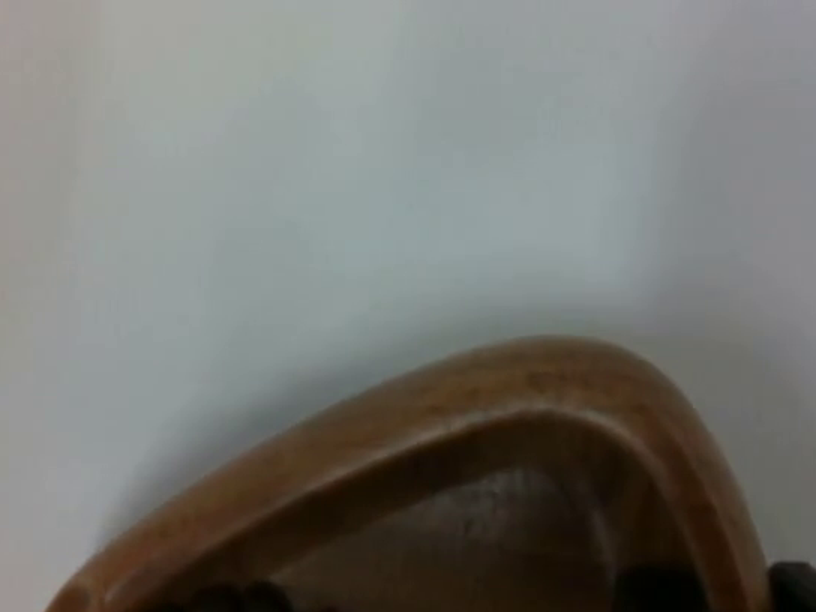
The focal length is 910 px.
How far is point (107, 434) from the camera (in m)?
0.144
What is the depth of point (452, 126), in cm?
13.8
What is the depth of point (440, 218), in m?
0.138
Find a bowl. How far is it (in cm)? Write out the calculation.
Position in the image: (467, 503)
Opposite edges: (131, 528), (752, 528)
Size in the image = 752 - 131 = 621 px
True size ≈ 7.9 cm
Depth = focal length * true size / size in the image = 910 * 7.9 / 621 = 11.6 cm
